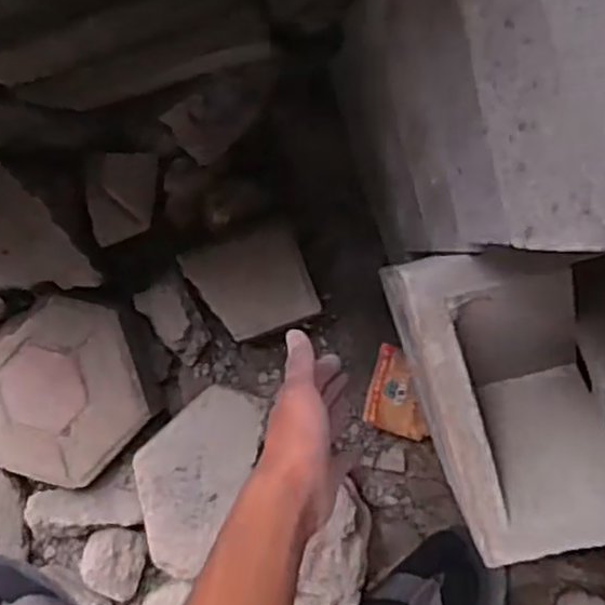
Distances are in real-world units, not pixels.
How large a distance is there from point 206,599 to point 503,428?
0.827 feet

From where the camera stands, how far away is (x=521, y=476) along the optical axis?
0.52 metres

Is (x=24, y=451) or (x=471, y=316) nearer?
(x=471, y=316)

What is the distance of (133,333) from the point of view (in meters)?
0.77

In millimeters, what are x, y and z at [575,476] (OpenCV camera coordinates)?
(176, 114, 517)

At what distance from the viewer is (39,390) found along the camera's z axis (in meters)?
0.75

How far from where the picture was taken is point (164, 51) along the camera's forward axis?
0.58 metres

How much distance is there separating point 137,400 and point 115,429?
0.04m

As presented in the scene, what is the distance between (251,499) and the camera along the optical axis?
0.45 metres

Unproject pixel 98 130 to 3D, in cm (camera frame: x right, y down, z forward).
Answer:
(-21.6, -18.2, 76.5)

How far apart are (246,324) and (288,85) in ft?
0.79

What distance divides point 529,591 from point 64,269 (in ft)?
1.97

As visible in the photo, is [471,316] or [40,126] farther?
[40,126]

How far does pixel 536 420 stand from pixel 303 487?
0.585 ft

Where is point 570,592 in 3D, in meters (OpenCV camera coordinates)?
(0.280, 0.307, 0.835)

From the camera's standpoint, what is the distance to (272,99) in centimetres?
75.0

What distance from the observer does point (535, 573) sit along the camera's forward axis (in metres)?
0.83

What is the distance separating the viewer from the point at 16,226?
0.74m

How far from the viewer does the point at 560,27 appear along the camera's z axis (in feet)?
0.82

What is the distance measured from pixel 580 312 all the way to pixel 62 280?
486mm
